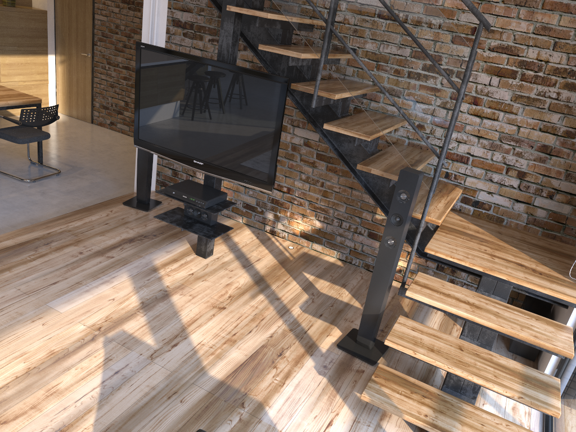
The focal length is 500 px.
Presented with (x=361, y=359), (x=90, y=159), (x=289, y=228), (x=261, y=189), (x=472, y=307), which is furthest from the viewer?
(x=90, y=159)

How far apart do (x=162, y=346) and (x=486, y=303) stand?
1.88 meters

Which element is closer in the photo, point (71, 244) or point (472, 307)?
point (472, 307)

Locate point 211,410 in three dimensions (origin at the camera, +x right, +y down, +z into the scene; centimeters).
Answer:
(-39, 94, 251)

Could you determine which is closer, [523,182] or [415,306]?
[523,182]

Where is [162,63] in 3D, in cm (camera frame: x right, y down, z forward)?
(-86, -109, 340)

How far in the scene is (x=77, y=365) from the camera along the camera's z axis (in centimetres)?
264

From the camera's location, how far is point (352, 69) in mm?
2811

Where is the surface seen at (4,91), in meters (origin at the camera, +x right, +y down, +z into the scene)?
(-3.10, -1.44, 5.44)

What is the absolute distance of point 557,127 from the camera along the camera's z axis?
3.28m

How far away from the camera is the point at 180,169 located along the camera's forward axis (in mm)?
4816

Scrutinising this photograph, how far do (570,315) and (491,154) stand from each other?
1207 mm

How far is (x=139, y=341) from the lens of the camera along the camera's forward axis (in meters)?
2.90

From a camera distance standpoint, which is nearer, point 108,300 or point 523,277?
point 523,277

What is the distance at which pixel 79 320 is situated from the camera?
9.78ft

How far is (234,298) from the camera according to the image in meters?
3.48

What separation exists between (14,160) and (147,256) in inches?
116

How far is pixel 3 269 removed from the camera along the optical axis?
3.33m

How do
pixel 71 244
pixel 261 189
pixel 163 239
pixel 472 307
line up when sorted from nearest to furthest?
pixel 472 307, pixel 261 189, pixel 71 244, pixel 163 239

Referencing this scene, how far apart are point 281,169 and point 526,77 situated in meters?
1.98

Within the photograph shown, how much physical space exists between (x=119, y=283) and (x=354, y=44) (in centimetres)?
217

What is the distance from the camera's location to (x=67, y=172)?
5620mm

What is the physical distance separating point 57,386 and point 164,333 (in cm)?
67
